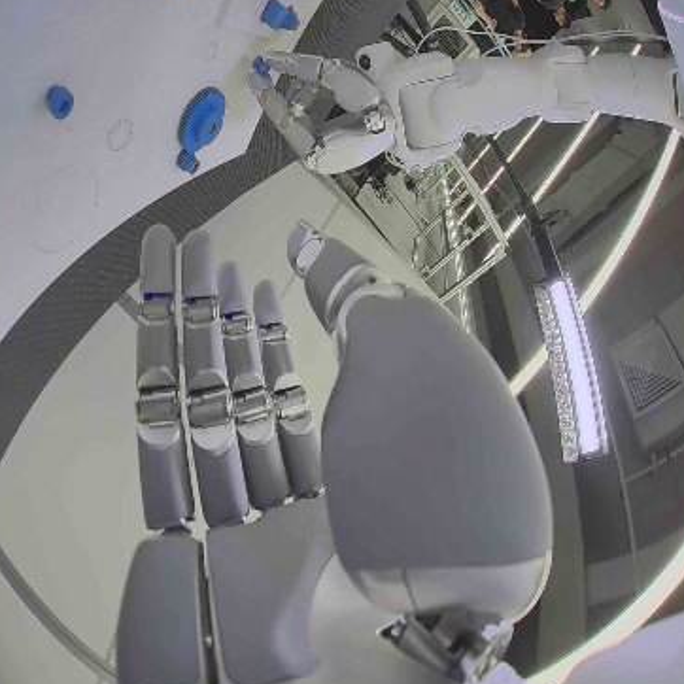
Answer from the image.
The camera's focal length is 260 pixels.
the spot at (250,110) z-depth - 28.8 cm
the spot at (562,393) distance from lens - 44.7 cm
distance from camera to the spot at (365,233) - 122.3 cm
